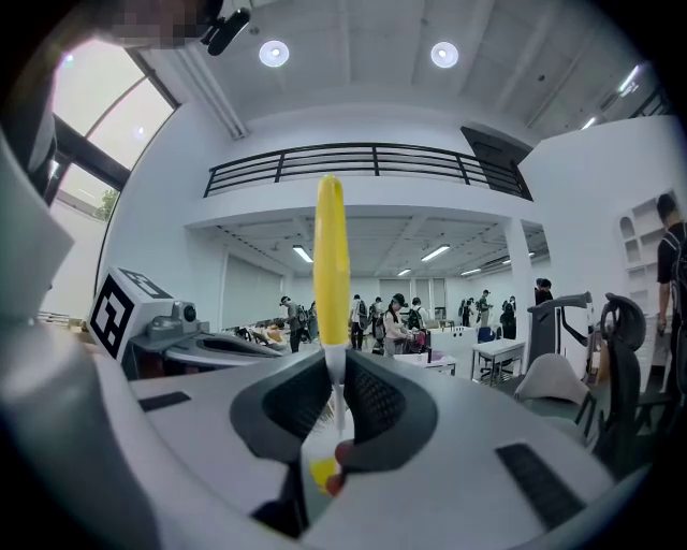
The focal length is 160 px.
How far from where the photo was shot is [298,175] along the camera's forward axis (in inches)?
88.25

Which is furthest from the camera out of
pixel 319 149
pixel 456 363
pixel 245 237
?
pixel 245 237

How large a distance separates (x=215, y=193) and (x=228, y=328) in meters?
3.023

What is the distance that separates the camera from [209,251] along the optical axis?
275.5cm

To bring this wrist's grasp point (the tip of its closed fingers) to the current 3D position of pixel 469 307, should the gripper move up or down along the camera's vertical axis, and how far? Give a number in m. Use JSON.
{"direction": "down", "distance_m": 1.260}

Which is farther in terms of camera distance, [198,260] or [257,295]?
[257,295]

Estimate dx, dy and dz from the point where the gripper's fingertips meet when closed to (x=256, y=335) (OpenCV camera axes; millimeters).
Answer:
(-2278, 1622, 3726)

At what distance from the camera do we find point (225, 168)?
240.6 centimetres

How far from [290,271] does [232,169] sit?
3817mm

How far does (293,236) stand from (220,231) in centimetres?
159.8

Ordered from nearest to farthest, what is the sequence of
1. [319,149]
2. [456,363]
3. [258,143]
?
[456,363]
[319,149]
[258,143]

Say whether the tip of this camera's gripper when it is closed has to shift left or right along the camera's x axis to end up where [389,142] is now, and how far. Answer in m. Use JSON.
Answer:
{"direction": "right", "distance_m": 0.856}

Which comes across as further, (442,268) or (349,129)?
(442,268)

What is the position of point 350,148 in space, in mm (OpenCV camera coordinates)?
(133, -2024, 2270)

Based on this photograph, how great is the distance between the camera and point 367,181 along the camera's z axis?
6.280ft

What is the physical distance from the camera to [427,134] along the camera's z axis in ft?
7.931

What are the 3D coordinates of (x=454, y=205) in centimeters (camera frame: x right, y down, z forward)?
(148.5, -88.4, 180.4)

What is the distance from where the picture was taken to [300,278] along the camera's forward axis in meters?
5.695

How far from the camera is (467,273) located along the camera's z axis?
5.048 meters

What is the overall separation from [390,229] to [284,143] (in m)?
2.677

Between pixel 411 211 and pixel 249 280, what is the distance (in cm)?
443.7

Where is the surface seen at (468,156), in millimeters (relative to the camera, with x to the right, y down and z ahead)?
(2292, -2112, 2111)

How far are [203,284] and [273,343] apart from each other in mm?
2433

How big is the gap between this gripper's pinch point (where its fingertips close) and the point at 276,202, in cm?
226.4

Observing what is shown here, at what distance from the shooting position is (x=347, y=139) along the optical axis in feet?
8.105

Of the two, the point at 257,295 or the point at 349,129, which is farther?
the point at 257,295

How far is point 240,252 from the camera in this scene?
12.091ft
